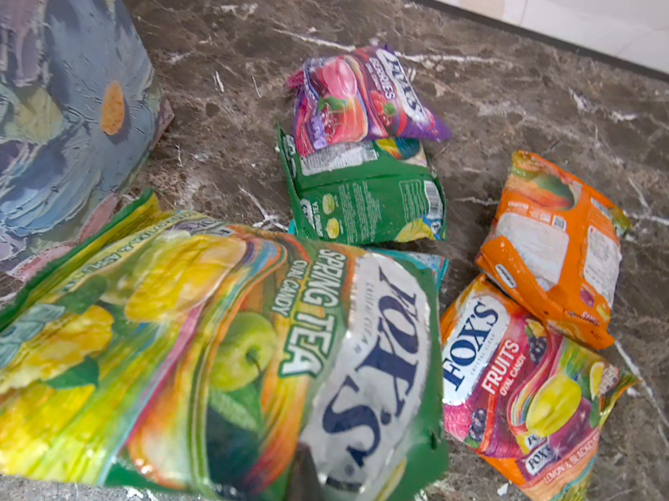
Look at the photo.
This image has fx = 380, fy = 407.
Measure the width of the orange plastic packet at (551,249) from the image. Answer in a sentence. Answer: In reality, the orange plastic packet at (551,249) is 11.7cm wide.
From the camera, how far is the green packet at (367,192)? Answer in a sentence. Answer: The green packet at (367,192) is at a depth of 34.7cm.
